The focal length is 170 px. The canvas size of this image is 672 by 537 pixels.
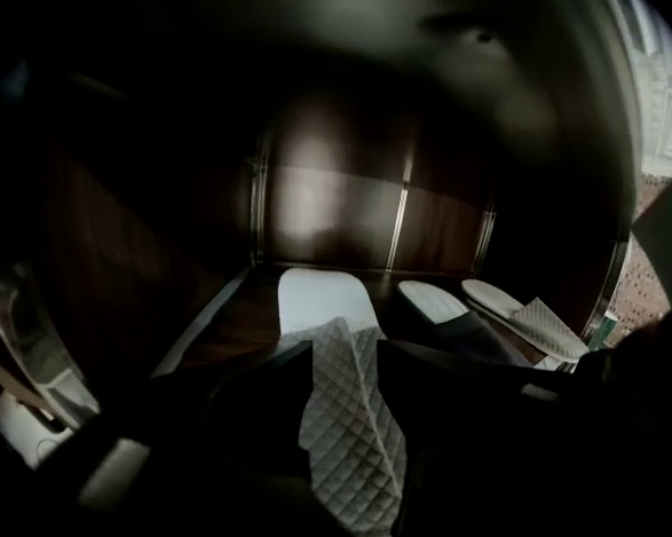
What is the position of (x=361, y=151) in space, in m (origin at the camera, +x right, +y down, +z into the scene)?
(0.060, -0.294, 0.378)

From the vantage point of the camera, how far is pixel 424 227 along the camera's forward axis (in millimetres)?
462

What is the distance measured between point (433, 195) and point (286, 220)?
0.417m

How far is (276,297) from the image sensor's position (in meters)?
0.307

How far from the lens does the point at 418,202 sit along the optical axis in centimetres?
43.4

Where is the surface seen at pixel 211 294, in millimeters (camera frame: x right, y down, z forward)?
(-199, 43, 245)

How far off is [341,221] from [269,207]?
186 millimetres

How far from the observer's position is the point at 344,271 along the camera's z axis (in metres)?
0.456

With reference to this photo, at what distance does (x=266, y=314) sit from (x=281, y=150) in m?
0.371

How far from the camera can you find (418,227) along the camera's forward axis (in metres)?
0.460

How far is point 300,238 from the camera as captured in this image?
0.442 metres

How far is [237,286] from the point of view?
12.73 inches

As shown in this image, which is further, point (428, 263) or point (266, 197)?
point (428, 263)

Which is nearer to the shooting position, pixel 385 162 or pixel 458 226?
pixel 385 162

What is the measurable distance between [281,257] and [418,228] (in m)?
0.396

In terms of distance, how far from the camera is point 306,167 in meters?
0.382

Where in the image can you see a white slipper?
(322,300)
